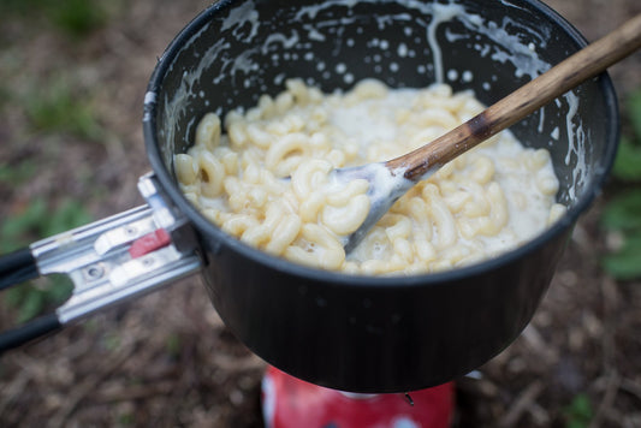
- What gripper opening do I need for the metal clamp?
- 29 mm
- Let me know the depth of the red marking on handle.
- 317 mm
